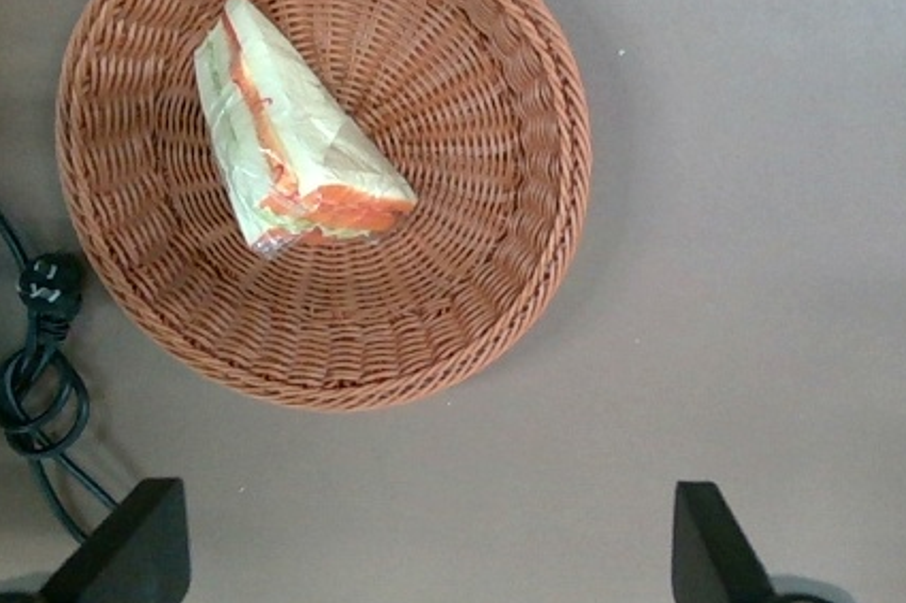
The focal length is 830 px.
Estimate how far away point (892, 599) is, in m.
0.571
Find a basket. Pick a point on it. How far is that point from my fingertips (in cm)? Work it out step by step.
Where the fingertips would meet: pixel (436, 493), depth ≈ 16.3 cm
Basket: pixel (433, 41), depth ≈ 46.7 cm
Forward = object depth − fingertip depth = 46.7 − 16.3 = 30.4 cm
Right of the fingertips ≈ -2.4 cm
Down from the fingertips ≈ -15.8 cm
Total distance = √(forward² + right² + down²) = √(30.4² + (-2.4)² + (-15.8)²) = 34.3 cm
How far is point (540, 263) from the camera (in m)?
0.455
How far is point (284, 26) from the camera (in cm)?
46.5
